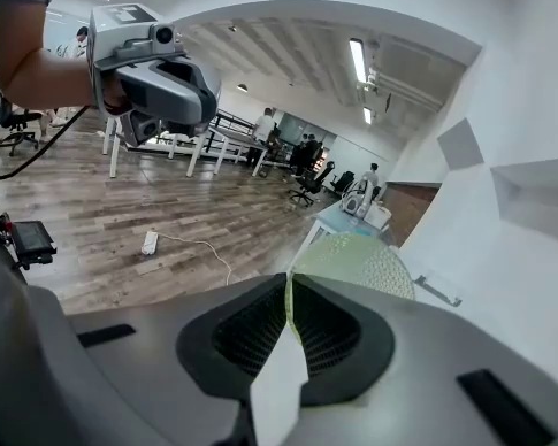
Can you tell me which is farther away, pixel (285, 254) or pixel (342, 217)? Pixel (285, 254)
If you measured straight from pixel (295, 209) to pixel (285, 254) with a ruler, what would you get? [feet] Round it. 5 feet
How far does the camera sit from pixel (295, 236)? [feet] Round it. 8 feet
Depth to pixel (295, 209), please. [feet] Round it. 11 feet
